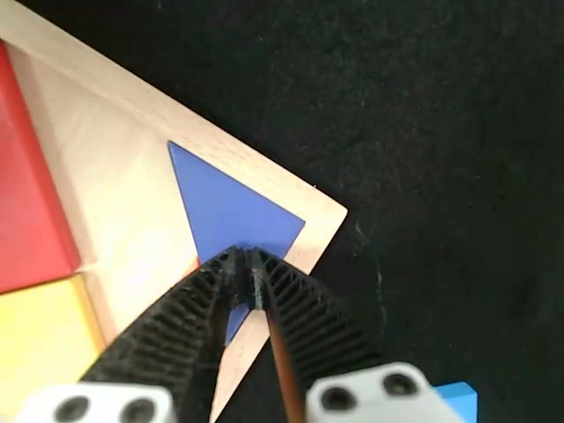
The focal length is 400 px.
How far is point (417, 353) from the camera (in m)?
0.148
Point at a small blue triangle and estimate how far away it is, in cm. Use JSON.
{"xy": [227, 215], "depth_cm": 13.1}
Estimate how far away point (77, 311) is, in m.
0.125
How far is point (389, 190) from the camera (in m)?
0.137
